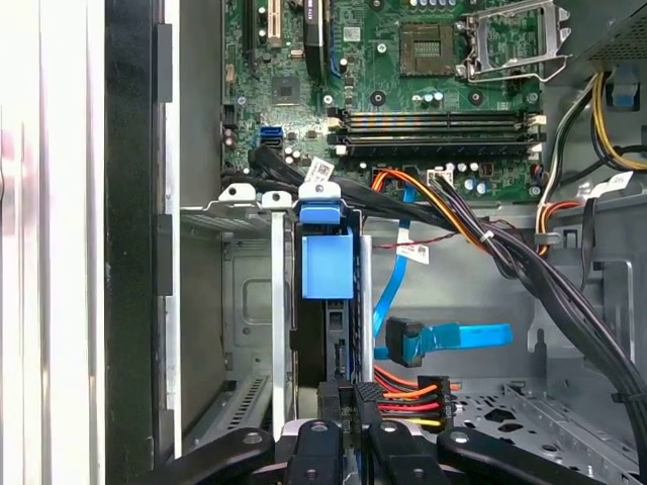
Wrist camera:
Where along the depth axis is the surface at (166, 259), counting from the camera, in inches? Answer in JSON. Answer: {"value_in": 6.2}
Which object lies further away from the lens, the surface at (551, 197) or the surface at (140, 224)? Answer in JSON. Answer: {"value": "surface at (551, 197)"}
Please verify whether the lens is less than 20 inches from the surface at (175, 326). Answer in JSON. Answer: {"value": true}
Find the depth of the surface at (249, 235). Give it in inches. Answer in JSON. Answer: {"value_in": 12.5}
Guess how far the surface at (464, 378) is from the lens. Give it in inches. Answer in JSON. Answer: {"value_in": 12.7}
